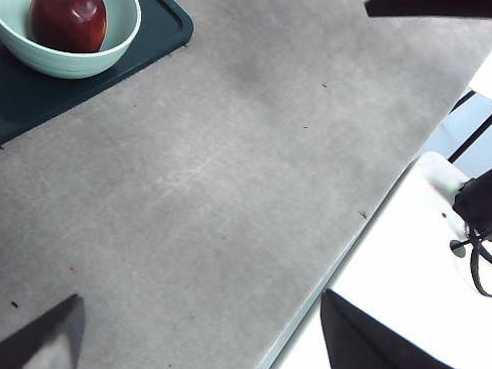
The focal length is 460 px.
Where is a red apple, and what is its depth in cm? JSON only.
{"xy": [68, 15], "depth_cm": 36.3}
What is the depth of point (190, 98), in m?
0.443
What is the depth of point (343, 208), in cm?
44.6
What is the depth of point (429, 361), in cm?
8.5
